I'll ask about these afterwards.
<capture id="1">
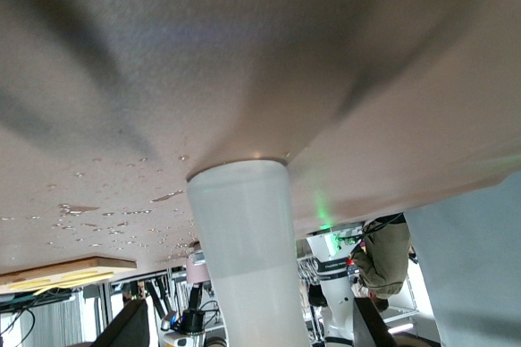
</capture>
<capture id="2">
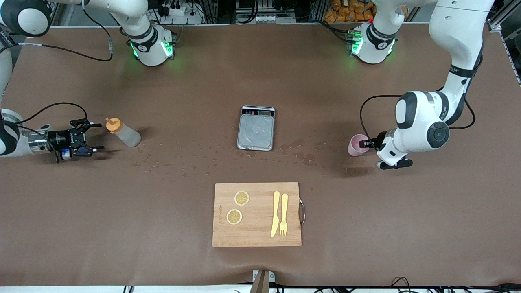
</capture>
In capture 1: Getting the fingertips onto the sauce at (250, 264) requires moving zero centimetres to the left, zero centimetres up and four centimetres forward.
